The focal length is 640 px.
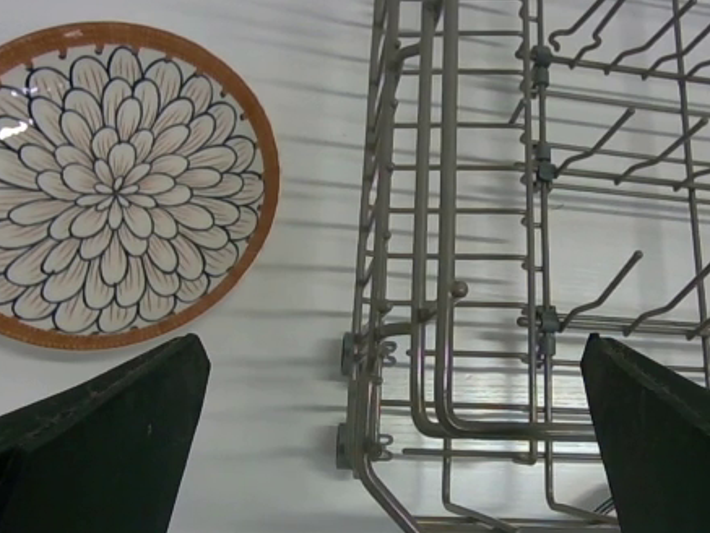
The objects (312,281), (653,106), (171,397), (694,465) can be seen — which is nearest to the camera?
(694,465)

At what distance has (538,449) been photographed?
387 millimetres

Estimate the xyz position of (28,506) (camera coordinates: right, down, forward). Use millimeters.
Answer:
(-42, 31, 85)

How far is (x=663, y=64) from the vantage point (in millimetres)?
462

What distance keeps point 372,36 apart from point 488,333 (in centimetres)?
22.9

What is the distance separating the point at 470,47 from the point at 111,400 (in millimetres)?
402

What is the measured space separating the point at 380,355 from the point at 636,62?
297mm

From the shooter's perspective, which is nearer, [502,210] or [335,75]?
[502,210]

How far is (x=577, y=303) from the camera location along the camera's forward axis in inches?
16.26

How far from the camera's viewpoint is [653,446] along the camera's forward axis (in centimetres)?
10.1

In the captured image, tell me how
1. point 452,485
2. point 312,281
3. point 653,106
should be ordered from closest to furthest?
point 452,485 → point 312,281 → point 653,106

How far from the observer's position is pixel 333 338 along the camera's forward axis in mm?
400

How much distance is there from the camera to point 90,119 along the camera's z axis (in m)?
0.423

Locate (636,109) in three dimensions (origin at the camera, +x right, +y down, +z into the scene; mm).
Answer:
(208, -117, 453)

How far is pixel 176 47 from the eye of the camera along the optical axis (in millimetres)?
425

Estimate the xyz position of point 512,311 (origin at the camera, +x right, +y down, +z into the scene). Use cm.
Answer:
(10.3, 2.9, 40.8)

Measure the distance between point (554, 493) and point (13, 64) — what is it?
42.4 cm

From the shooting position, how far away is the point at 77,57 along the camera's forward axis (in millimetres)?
420

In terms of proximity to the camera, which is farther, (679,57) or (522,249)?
(679,57)

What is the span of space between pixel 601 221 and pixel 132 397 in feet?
1.269

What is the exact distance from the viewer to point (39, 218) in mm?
400

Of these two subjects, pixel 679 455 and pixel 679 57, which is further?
pixel 679 57

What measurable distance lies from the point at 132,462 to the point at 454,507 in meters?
0.295
